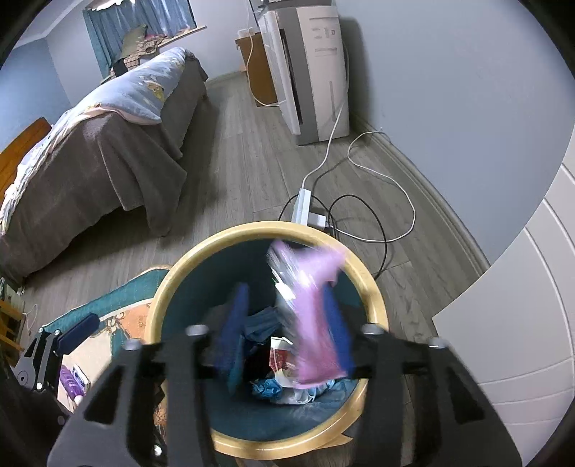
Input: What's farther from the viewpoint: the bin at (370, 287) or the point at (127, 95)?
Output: The farther one is the point at (127, 95).
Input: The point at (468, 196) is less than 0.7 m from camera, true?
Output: Yep
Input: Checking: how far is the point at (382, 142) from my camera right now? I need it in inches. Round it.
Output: 27 in, roughly.
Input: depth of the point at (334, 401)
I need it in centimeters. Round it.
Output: It's 26 cm away.
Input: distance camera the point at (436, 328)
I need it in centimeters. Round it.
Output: Close to 35 cm.
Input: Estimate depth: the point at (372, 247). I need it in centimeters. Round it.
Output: It's about 52 cm away.
